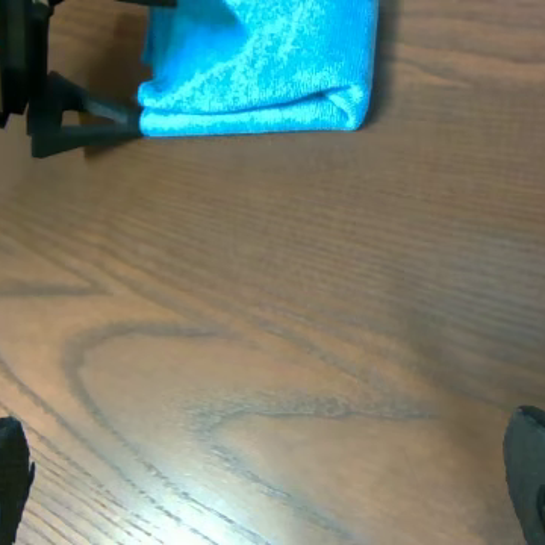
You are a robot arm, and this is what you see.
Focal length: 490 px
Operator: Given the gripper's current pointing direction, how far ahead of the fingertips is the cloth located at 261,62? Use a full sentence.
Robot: The cloth located at 261,62 lies ahead of the gripper tips, along the gripper axis, by 9.4 inches.
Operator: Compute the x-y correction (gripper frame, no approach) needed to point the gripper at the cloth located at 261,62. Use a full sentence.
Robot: Aligning the claw with the cloth located at 261,62 in the gripper's frame takes 0.1 inches right and 2.5 inches up.
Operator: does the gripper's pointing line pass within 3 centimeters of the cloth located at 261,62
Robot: No.
